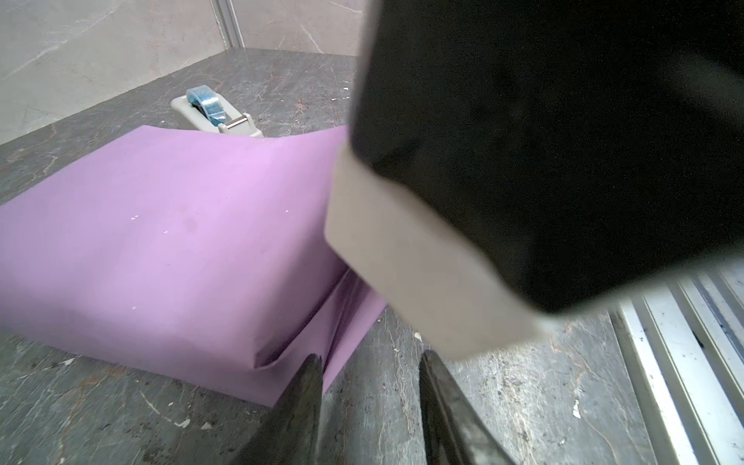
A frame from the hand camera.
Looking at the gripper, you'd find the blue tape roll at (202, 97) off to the left in this shot.
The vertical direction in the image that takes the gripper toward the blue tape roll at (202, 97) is up.
